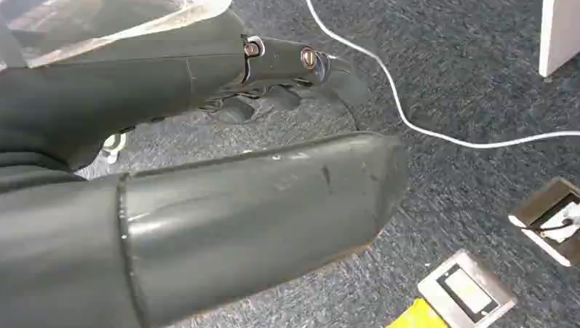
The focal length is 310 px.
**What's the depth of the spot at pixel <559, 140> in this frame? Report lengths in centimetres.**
About 56.7 cm

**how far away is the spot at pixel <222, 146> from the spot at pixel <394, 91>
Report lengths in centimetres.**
About 46.9 cm

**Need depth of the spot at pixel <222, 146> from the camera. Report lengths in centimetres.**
About 86.7 cm

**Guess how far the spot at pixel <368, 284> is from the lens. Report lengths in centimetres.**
About 60.3 cm

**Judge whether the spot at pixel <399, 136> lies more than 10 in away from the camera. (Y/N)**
Y

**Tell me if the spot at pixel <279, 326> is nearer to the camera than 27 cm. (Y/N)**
N

